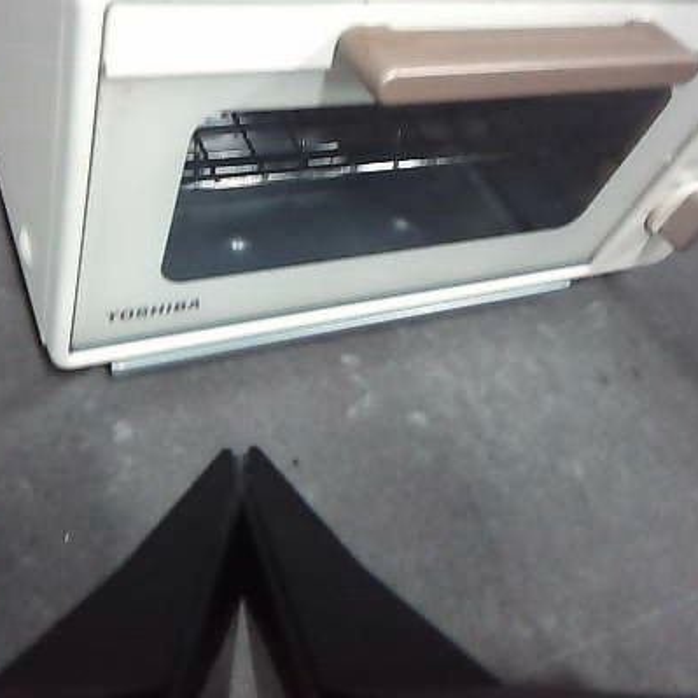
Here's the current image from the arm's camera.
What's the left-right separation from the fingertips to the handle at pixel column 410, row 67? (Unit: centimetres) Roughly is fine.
5 to the right
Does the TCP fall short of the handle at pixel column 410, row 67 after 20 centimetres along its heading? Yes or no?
no
